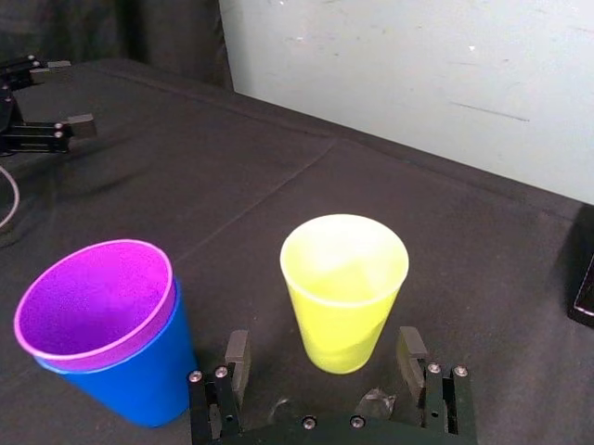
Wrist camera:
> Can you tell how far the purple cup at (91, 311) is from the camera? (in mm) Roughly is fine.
186
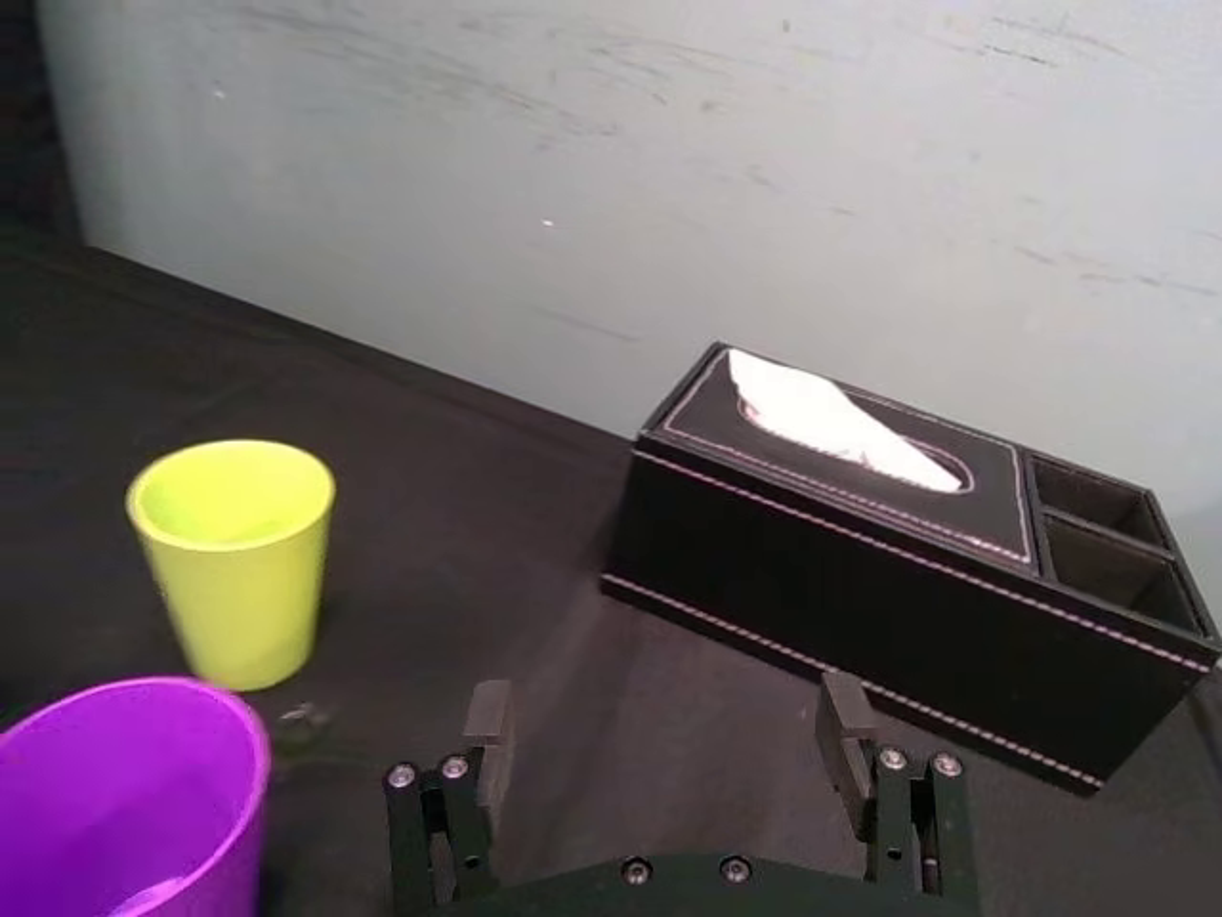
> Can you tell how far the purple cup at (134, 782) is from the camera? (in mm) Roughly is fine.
207
